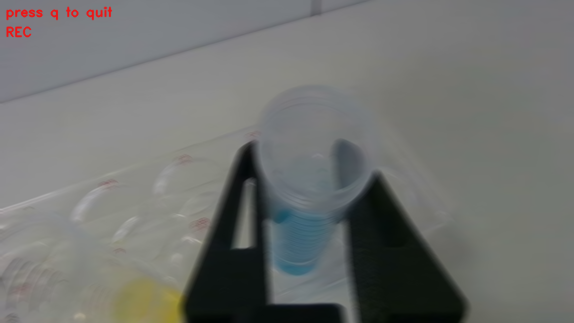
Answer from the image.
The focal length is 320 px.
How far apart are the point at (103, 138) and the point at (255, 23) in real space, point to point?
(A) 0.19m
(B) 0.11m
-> A
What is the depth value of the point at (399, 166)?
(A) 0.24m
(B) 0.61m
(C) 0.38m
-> A
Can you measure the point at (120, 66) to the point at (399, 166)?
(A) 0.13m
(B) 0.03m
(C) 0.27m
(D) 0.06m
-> C
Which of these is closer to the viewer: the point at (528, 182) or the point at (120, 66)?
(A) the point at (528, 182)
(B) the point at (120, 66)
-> A
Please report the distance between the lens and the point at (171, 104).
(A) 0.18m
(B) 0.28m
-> B
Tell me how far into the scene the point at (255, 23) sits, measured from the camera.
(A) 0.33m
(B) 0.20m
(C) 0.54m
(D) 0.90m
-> A
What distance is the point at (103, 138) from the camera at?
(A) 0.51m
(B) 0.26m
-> B
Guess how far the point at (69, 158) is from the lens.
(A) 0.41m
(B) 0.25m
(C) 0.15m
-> B
